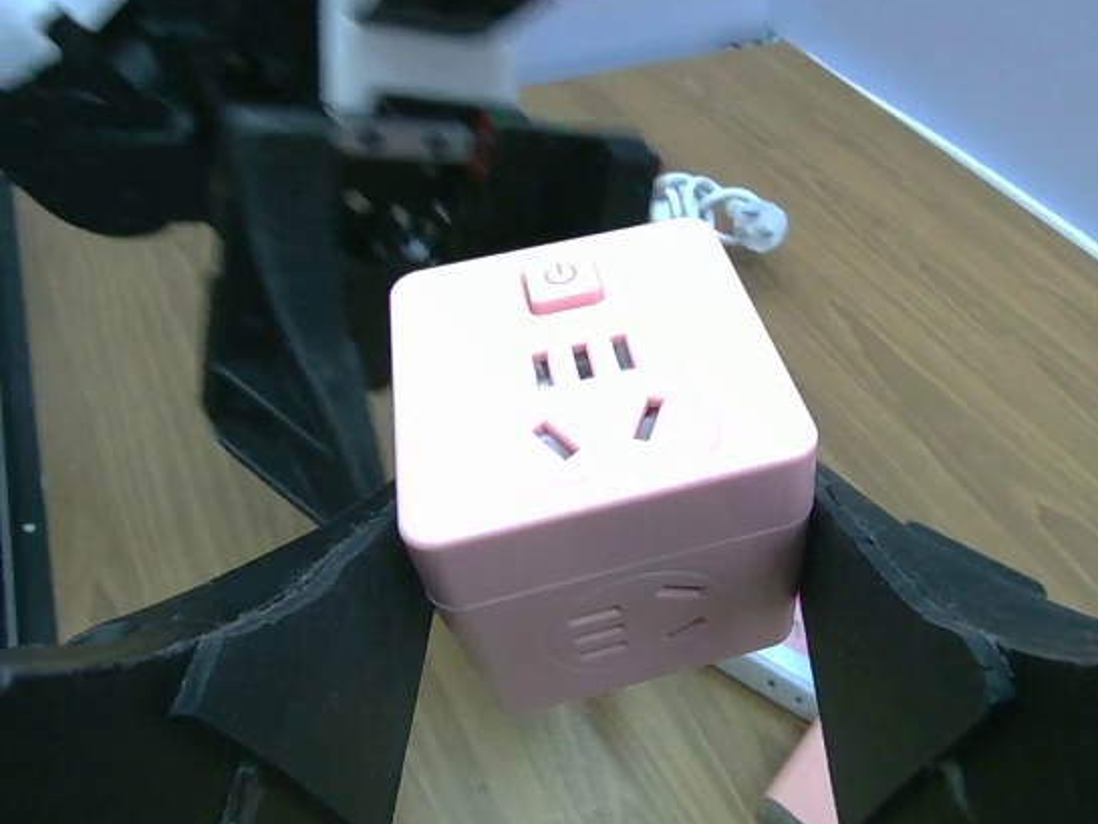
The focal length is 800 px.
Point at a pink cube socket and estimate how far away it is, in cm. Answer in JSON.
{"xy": [607, 436], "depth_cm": 11.5}
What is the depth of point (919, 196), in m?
0.66
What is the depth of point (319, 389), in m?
0.20
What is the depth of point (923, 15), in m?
0.71
